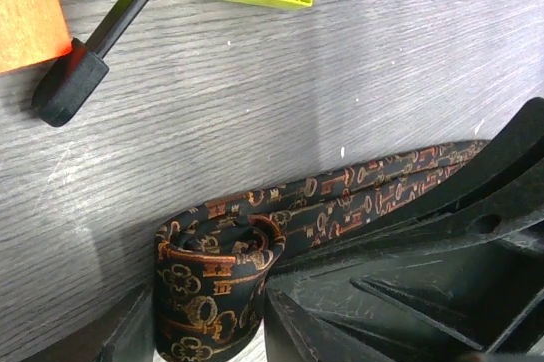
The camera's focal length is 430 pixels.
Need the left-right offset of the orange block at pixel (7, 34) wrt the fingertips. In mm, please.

left by 43

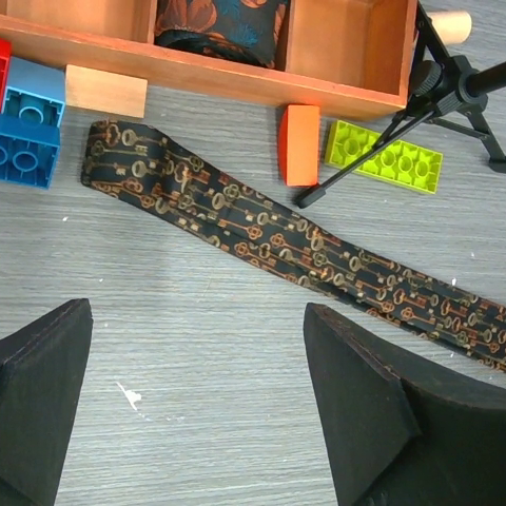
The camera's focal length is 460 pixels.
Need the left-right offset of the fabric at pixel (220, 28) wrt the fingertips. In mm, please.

right by 13

